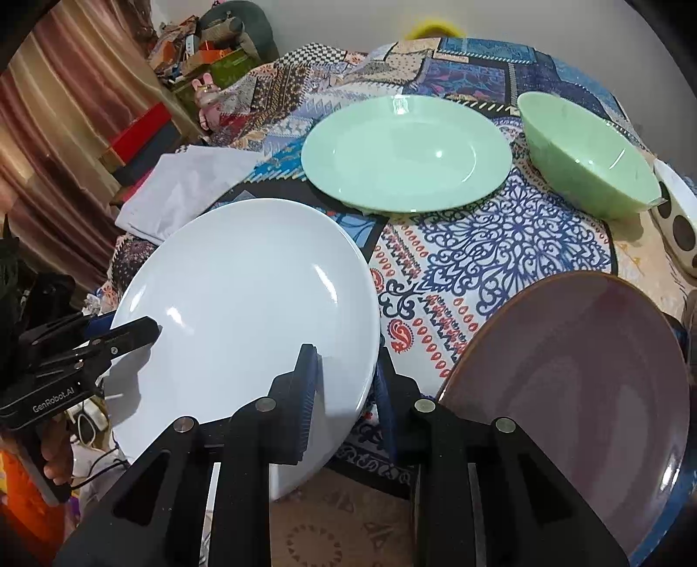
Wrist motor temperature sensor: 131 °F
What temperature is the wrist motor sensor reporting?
131 °F

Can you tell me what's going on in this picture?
Black grippers are among several plates and a bowl set out on a colourful patchwork-style cloth, with one gripper holding the edge of a white plate.

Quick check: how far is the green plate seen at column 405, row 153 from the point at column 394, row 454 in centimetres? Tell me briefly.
The distance is about 22.4 centimetres.

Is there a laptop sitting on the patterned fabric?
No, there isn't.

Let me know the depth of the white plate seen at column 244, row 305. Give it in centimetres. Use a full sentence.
The camera is 16.1 centimetres from the white plate seen at column 244, row 305.

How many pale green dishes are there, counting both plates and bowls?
Two

